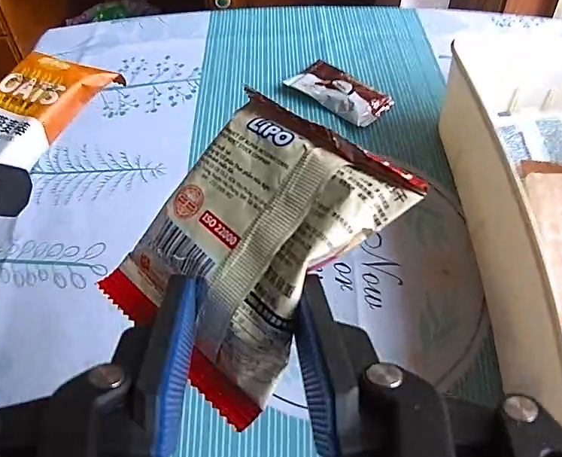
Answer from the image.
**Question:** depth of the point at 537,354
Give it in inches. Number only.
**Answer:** 8.5

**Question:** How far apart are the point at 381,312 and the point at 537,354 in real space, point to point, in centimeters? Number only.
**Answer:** 10.7

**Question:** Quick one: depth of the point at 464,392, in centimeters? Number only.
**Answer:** 26.2

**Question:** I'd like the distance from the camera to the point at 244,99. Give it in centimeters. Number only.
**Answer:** 39.0

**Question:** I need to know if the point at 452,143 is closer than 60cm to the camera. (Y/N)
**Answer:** Y

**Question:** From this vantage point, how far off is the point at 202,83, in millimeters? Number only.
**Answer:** 401

